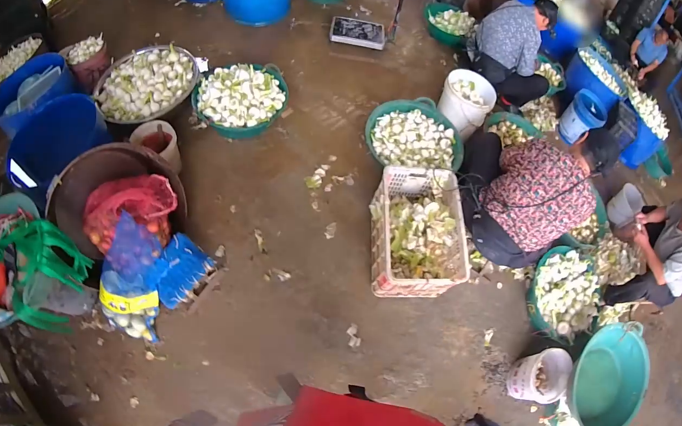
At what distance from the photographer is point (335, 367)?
1270 millimetres

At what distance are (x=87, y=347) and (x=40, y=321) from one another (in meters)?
0.347

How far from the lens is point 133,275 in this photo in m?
1.154

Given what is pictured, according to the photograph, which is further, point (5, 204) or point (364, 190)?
point (364, 190)

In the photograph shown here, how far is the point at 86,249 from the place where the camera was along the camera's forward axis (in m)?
1.144

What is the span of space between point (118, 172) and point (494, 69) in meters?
2.055

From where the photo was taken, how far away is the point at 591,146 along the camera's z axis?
93.9cm

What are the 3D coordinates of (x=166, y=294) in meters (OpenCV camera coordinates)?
(-0.672, 0.338, 1.152)

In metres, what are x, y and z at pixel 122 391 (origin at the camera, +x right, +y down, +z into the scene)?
(-0.914, 0.822, 1.074)

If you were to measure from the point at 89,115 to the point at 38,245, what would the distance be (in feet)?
2.208

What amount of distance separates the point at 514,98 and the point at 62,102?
2567 millimetres

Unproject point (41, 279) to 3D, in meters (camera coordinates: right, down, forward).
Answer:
(-0.975, 0.258, 0.755)

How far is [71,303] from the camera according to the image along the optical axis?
3.447 ft

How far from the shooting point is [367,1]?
2.754m

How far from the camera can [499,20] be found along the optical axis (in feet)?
5.154

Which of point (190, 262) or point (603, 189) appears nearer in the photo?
point (190, 262)

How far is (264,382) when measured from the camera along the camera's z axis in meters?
1.205

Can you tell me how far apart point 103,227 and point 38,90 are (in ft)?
3.502

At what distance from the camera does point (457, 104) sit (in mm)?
1617

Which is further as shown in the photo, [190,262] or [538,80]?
[538,80]

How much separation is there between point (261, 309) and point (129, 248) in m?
0.589
